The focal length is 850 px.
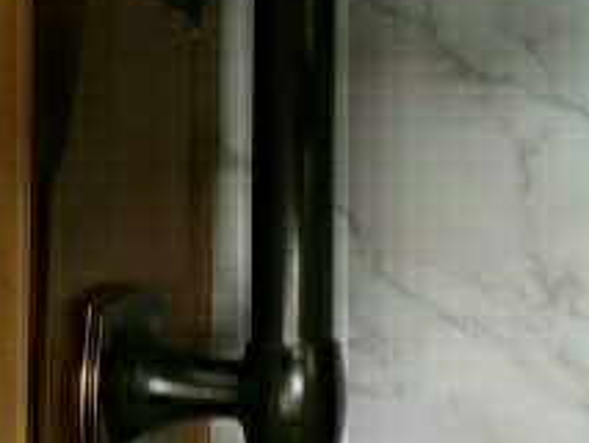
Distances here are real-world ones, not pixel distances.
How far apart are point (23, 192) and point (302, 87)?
2.92 inches

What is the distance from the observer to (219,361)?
0.734ft

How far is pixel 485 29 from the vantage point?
0.286 metres

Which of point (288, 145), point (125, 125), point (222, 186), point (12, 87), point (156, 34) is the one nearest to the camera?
point (12, 87)

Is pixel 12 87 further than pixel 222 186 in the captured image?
No

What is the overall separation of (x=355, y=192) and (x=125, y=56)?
9.9 centimetres

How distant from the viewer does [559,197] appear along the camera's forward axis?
0.921 feet

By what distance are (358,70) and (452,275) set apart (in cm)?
7.7

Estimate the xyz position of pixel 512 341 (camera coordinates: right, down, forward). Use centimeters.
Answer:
(7.1, 3.9, 28.4)

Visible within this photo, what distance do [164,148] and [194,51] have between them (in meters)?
0.045

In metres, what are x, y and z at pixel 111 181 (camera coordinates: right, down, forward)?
(-0.049, -0.011, 0.228)

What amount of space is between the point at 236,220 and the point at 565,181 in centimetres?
11.2

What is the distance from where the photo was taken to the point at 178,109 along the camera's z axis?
0.275 meters

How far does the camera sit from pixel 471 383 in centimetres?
28.8

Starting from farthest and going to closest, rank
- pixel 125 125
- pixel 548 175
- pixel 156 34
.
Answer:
pixel 548 175, pixel 156 34, pixel 125 125

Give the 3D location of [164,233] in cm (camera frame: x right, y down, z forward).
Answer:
(-4.1, 0.4, 26.5)

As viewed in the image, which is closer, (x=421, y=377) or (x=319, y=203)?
(x=319, y=203)

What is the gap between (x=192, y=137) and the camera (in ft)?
0.941

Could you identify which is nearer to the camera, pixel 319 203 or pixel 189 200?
pixel 319 203

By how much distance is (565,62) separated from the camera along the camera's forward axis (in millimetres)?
280

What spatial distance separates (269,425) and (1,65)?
0.108m

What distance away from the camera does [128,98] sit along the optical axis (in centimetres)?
23.8

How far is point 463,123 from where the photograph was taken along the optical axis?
0.288 metres
